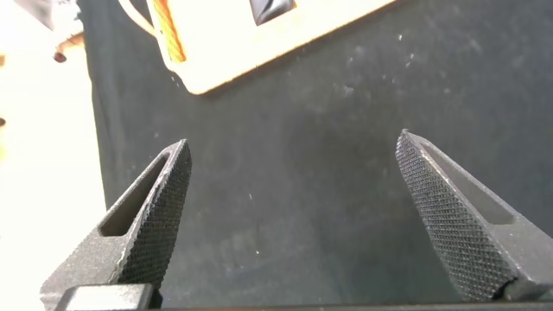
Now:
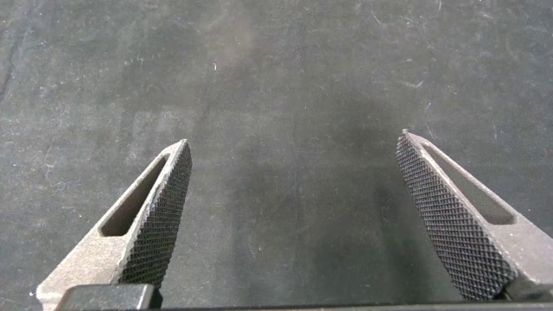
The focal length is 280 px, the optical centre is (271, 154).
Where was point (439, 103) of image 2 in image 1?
[387, 174]
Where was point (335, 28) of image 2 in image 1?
[309, 145]
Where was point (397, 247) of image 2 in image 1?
[390, 275]
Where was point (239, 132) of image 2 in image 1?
[280, 238]
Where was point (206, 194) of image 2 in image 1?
[277, 281]
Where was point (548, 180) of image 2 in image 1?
hidden
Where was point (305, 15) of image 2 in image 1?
[288, 142]
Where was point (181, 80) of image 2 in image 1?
[235, 217]
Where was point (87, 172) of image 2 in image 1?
[209, 291]
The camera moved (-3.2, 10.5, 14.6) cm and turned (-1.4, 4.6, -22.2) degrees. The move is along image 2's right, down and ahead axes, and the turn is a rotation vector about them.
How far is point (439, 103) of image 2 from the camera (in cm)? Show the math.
Match in image 1: (387, 174)
Lens distortion: small
With the camera's turn undone = (387, 174) rotated by (1.4, -4.6, 22.2) degrees = (347, 204)
Shift in y = 204 - 103 = 101 px
Pixels from centre = 204 - 154 = 50 px
Depth = (focal length * move down - pixels from centre * move ahead) / shift = (280 * 10.5 - 50 * 14.6) / 101 = (2940 - 730) / 101 = 2210 / 101 = 21.9 cm
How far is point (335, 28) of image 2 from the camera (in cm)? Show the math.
Match in image 1: (309, 145)
Lens distortion: small
With the camera's turn undone = (309, 145) rotated by (1.4, -4.6, 22.2) degrees = (289, 149)
Shift in y = 149 - 28 = 121 px
Pixels from centre = 149 - 154 = -5 px
Depth = (focal length * move down - pixels from centre * move ahead) / shift = (280 * 10.5 - (-5) * 14.6) / 121 = (2940 - (-73)) / 121 = 3013 / 121 = 24.9 cm
